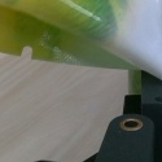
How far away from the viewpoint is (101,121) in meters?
0.211

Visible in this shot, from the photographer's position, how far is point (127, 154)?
62 mm

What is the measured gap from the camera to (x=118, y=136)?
0.069 metres

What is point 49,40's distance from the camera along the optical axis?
0.273 feet

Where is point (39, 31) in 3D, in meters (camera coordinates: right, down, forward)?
(-0.011, -0.014, 0.082)

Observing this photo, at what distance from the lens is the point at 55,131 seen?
0.682ft

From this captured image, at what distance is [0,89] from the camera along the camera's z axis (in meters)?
0.229

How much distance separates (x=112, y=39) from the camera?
78 millimetres

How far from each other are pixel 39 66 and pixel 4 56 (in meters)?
0.030

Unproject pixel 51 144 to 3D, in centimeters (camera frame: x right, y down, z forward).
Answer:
(-1.8, 4.2, 20.3)

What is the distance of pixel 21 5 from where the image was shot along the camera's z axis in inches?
2.76

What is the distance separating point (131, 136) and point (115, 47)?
26 millimetres

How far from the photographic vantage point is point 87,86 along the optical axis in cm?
23.0

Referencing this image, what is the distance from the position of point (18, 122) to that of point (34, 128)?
1.2cm

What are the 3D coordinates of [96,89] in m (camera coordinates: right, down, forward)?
(0.013, 0.007, 0.228)
